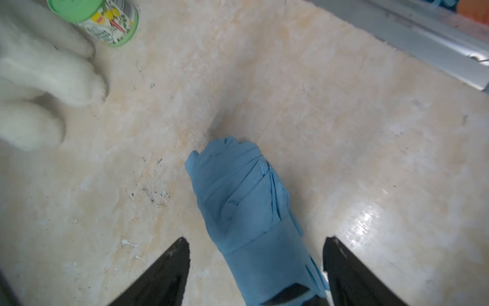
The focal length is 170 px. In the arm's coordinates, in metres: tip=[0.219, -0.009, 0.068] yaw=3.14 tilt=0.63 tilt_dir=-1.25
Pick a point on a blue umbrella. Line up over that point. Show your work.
Blue umbrella: pixel (251, 212)
Going straight down, the gripper lands at: (257, 237)
Offset right in the picture ≈ -0.004 m
Offset up in the picture ≈ 0.015 m
Picture right, in the arm's axes = (cos(yaw), sin(yaw)) = (cos(3.14), sin(3.14)) = (-1.000, 0.002)
Picture up, in the arm's axes = (-sin(yaw), cos(yaw)) = (-0.002, -1.000)
Move = offset right · picture right + offset up · picture up = -0.004 · (-1.000, 0.002) + 0.015 · (-0.002, -1.000) = (0.004, -0.015) m
Goal = tip + move = (0.219, -0.009) + (0.004, -0.015) = (0.223, -0.024) m
Length of the move = √(0.004² + (-0.015)²) = 0.016 m
Lined up before the move (within 0.02 m)? 0.016 < 0.02, so yes
